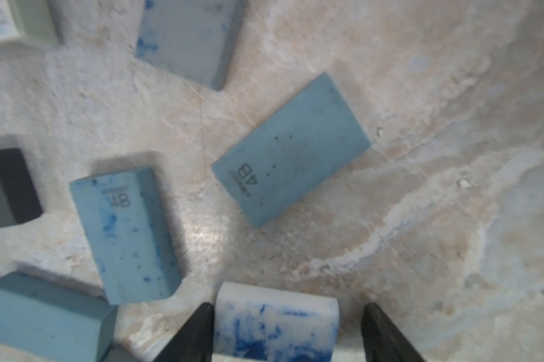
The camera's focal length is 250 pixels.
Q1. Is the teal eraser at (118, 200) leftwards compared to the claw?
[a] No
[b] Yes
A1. b

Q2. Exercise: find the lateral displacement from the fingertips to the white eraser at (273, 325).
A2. left 0.7cm

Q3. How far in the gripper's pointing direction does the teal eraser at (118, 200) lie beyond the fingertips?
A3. 0.7cm

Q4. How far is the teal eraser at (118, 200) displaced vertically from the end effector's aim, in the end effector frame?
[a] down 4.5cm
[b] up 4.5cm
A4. b

